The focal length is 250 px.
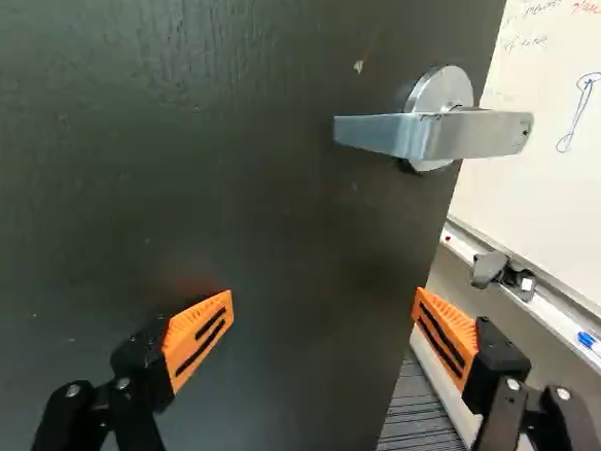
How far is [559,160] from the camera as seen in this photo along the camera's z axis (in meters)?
0.481

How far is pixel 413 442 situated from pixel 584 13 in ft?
4.069

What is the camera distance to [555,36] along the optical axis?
493 mm

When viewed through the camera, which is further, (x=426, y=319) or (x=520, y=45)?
(x=520, y=45)

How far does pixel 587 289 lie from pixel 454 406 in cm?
68.8

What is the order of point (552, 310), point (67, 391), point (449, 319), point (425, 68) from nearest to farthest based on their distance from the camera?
point (67, 391), point (449, 319), point (425, 68), point (552, 310)

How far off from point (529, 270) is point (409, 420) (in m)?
0.717

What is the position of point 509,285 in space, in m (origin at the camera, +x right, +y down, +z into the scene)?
(0.504, 0.144, 0.550)

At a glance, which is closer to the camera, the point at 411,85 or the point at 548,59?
the point at 411,85

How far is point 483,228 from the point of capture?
0.683 meters

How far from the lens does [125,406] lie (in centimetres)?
9.5

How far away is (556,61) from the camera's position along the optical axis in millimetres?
491

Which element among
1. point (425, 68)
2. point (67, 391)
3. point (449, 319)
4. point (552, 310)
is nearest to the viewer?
point (67, 391)

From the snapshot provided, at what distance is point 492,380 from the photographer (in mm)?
99

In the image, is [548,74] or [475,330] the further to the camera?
[548,74]

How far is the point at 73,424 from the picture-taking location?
88 millimetres

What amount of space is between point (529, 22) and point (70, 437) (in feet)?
3.145

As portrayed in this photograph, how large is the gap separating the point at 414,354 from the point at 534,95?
1088 millimetres

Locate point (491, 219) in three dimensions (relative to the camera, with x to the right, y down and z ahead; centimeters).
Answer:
(53.3, -1.7, 65.4)

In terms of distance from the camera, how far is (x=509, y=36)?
0.611 m

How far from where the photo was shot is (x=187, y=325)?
0.139 metres

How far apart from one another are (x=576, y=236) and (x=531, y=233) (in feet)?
0.312

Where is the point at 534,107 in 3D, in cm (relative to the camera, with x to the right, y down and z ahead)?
(53.8, -27.2, 53.8)
